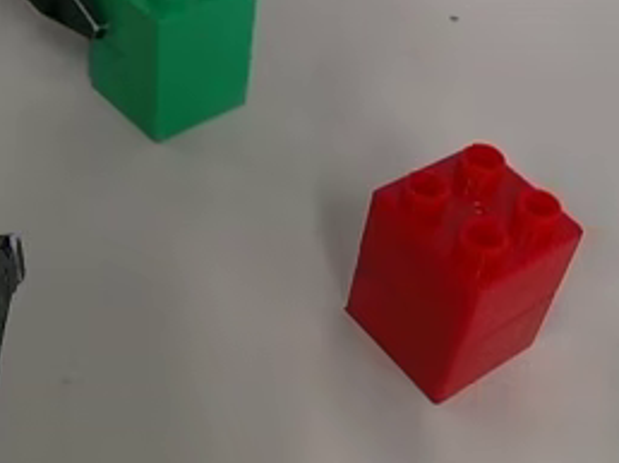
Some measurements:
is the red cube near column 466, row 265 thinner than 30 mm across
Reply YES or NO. NO
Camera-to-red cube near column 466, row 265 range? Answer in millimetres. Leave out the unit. 177
